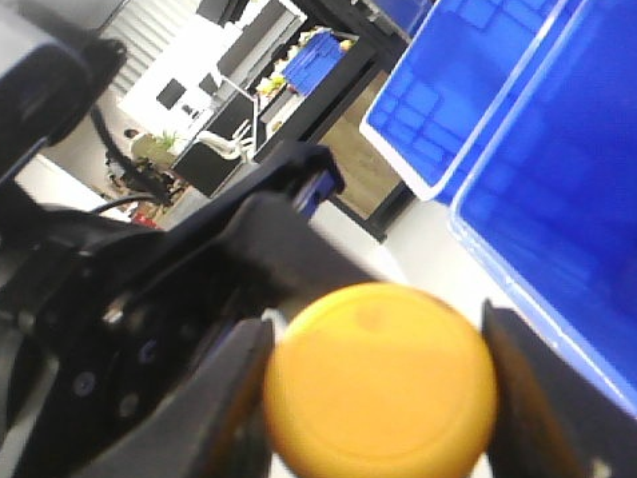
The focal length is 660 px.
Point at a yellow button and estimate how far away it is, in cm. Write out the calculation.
Position in the image: (379, 394)
Endpoints: (283, 337), (476, 460)
Apparent size = sqrt((476 - 283)^2 + (460 - 337)^2) = 229 px
Actual size ≈ 3.5 cm
Depth = focal length * actual size / apparent size = 660 * 3.5 / 229 = 10.1 cm
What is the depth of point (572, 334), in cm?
32.9
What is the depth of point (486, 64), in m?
0.968
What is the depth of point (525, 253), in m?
0.529
